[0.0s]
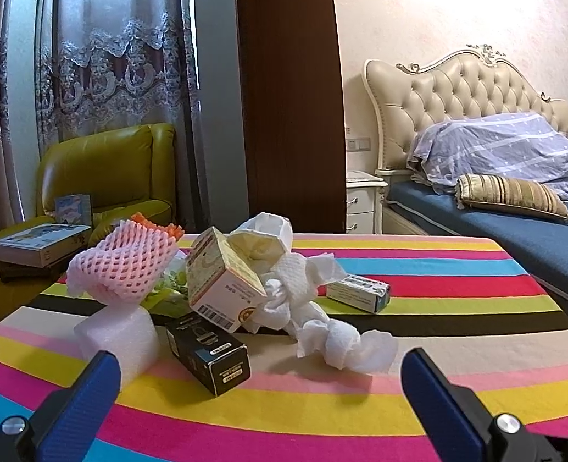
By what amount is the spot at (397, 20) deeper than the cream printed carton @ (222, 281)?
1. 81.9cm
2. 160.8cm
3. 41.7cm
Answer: 2. 160.8cm
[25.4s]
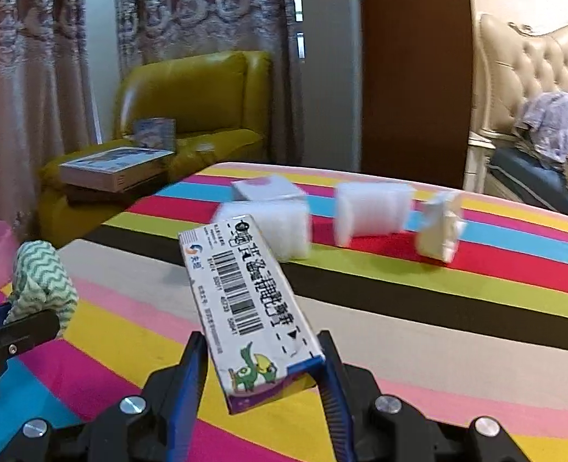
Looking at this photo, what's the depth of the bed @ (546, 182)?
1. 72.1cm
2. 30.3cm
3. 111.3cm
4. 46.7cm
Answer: 3. 111.3cm
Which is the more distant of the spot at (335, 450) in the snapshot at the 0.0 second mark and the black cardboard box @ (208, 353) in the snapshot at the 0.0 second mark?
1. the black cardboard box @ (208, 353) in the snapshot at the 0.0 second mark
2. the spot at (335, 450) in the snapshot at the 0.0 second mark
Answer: 1. the black cardboard box @ (208, 353) in the snapshot at the 0.0 second mark
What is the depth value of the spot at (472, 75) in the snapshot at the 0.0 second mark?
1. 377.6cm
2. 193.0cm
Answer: 2. 193.0cm
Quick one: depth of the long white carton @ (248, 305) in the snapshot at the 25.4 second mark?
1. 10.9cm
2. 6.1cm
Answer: 1. 10.9cm
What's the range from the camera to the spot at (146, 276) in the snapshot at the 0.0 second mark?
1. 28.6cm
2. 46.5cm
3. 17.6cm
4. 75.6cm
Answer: 1. 28.6cm
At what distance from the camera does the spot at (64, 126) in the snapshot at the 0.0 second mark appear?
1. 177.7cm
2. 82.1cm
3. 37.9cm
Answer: 1. 177.7cm
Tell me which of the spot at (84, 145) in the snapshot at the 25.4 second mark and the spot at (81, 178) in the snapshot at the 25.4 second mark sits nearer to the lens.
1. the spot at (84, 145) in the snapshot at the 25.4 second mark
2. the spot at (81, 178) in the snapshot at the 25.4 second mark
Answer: 2. the spot at (81, 178) in the snapshot at the 25.4 second mark
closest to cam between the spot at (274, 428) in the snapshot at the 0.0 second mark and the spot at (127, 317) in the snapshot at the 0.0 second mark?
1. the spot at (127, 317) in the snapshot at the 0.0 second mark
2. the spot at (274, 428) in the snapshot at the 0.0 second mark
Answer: 2. the spot at (274, 428) in the snapshot at the 0.0 second mark
